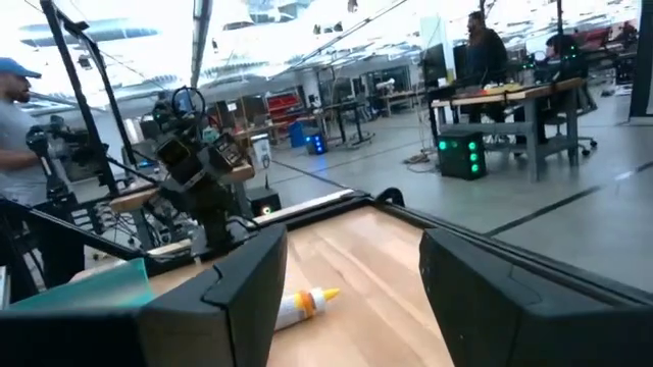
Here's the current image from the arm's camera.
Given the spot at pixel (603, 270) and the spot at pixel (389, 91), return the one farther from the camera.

It would be the spot at pixel (389, 91).

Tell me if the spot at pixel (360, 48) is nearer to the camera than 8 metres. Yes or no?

yes

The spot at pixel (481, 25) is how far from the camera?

Close to 3.62 metres.

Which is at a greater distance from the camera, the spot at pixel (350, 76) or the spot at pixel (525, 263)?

That's the spot at pixel (350, 76).

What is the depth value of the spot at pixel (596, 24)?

Depth: 4.56 metres.

